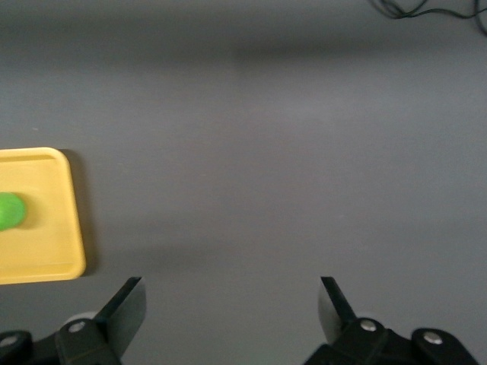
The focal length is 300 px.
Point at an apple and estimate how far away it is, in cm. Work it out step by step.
Location: (10, 211)
Edge pixels: (13, 193), (13, 227)
Apparent size = 227 - 193 = 34 px
Real size: about 6.7 cm
Depth = focal length * real size / apparent size = 300 * 6.7 / 34 = 59.1 cm
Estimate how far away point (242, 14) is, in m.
0.533
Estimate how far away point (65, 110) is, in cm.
55.3
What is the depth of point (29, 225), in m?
0.585
